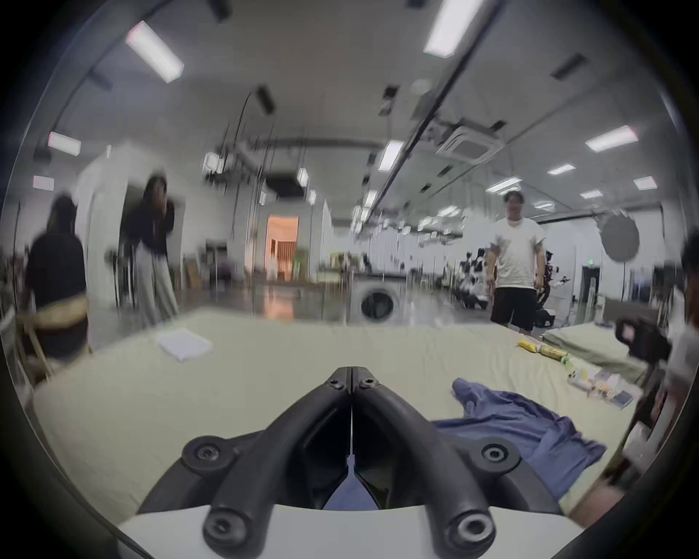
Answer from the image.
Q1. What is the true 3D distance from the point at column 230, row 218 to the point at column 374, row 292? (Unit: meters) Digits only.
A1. 6.03

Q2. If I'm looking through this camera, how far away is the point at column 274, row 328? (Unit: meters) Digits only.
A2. 0.94

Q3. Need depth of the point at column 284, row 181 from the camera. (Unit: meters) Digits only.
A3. 5.36

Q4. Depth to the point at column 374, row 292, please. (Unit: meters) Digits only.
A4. 2.14

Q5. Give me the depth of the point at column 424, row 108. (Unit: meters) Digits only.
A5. 4.07

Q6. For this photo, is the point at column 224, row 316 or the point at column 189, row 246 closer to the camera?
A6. point at column 224, row 316

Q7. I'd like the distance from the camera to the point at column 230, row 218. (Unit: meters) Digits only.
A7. 5.91

